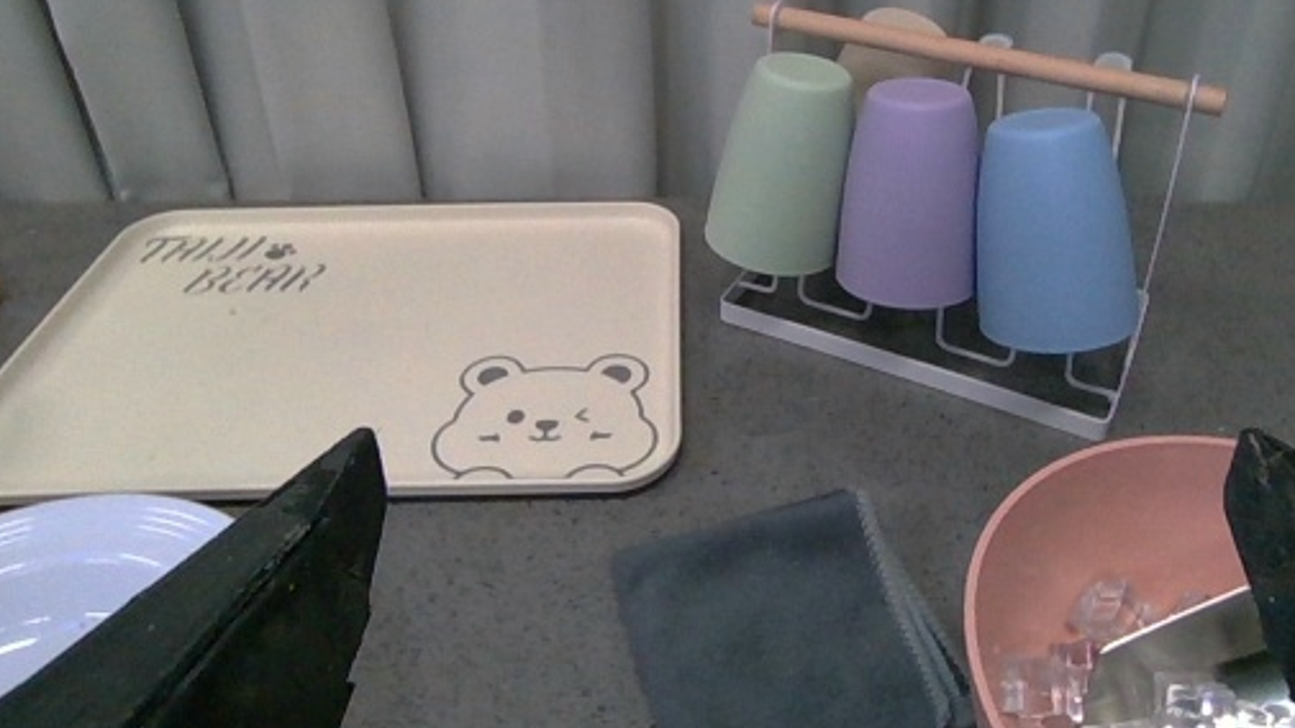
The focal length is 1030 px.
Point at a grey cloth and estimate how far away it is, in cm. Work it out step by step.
Position in the image: (798, 675)
Opposite edges: (645, 693), (930, 616)
Span in pixels = sqrt((930 - 645)^2 + (693 - 616)^2) = 295 px
Real span: about 12.1 cm
Depth = focal length * real span / span in pixels = 1030 * 12.1 / 295 = 42.2 cm
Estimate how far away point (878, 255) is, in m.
0.543
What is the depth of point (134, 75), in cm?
71.3
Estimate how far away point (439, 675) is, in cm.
41.8
